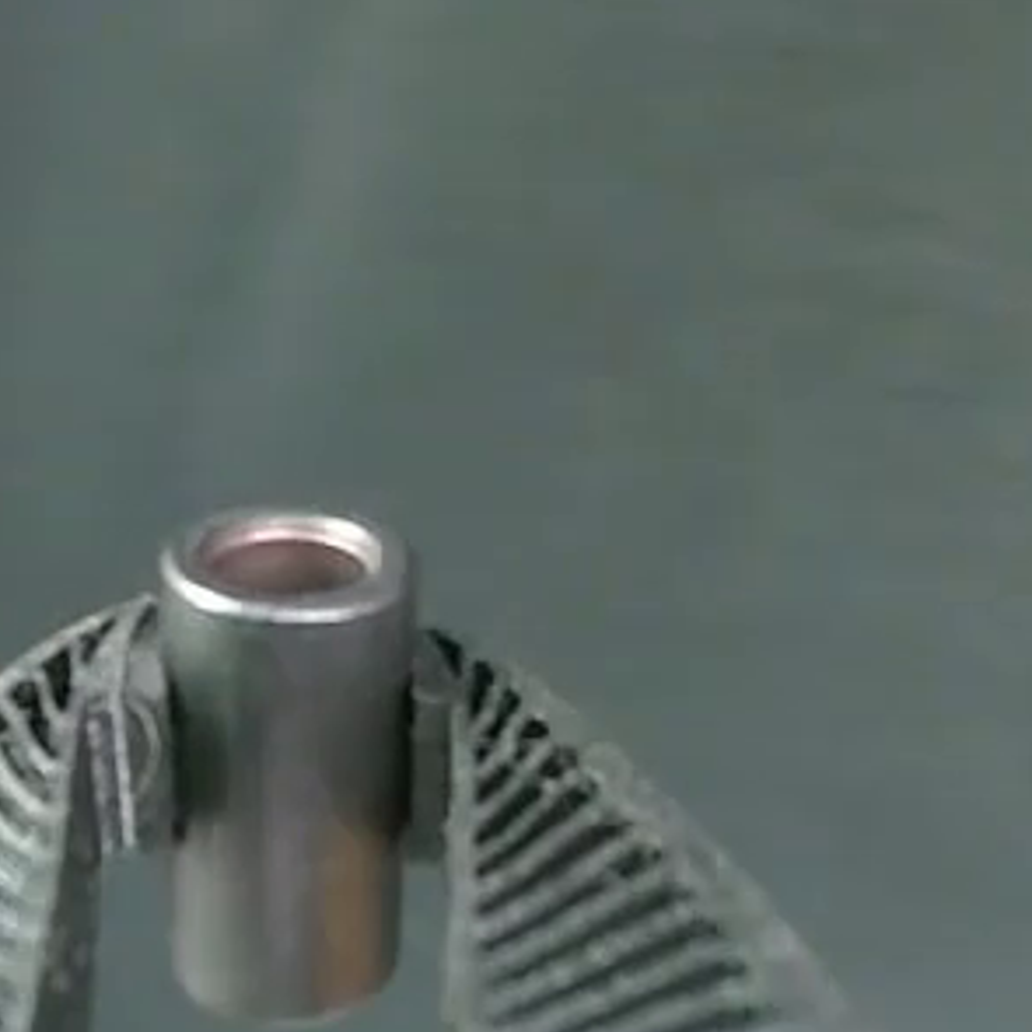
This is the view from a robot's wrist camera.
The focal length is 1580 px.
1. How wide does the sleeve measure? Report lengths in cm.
Just about 1.8 centimetres.
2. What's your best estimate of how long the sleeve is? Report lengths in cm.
around 4.0 centimetres
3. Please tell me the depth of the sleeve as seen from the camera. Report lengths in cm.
Estimated at 12.1 centimetres.
